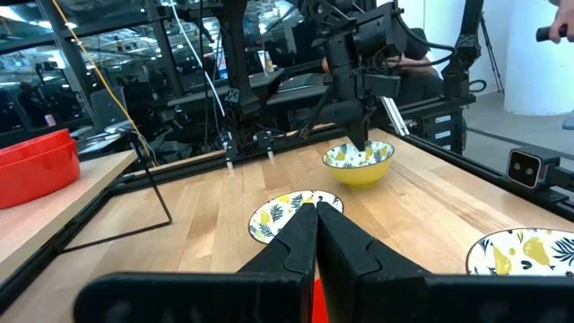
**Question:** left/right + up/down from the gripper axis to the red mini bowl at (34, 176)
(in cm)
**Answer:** Aligning the claw with the red mini bowl at (34, 176) in the gripper's frame takes 29.4 cm left and 6.5 cm down.

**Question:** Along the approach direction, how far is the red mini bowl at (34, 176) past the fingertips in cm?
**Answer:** The red mini bowl at (34, 176) is 19.7 cm ahead.

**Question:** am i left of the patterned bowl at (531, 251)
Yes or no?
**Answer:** Yes

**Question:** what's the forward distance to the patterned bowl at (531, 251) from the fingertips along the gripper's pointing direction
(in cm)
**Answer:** 11.2 cm forward.

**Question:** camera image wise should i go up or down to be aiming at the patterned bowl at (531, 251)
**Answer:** Camera frame says down.

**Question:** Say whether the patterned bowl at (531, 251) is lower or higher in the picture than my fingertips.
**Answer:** In the picture, the patterned bowl at (531, 251) appears lower than the fingertips.

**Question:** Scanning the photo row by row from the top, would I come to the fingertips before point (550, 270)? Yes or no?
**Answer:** Yes.

